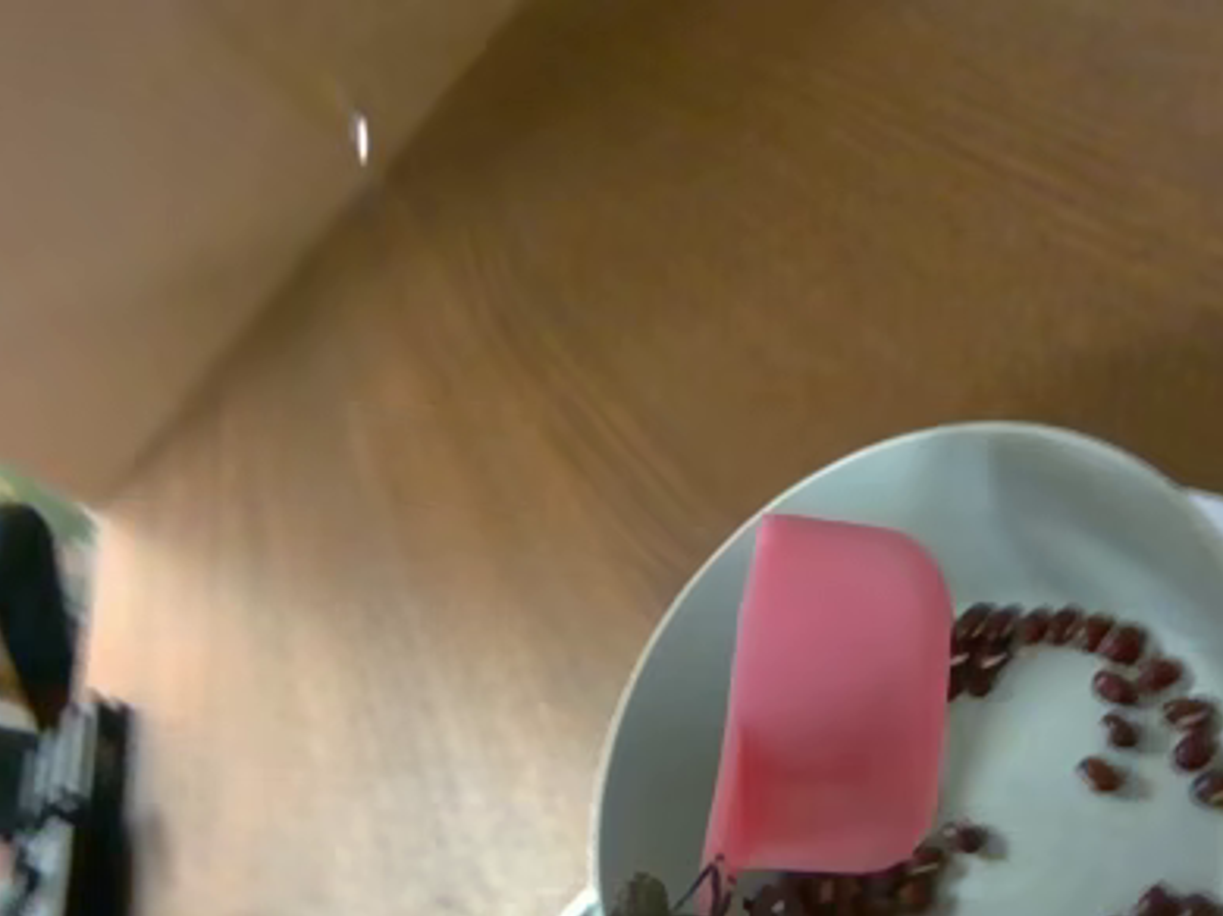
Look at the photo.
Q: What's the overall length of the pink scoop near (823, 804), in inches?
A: 1.5 in
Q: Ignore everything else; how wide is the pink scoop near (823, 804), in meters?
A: 0.024 m
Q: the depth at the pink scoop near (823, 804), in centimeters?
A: 10.5 cm
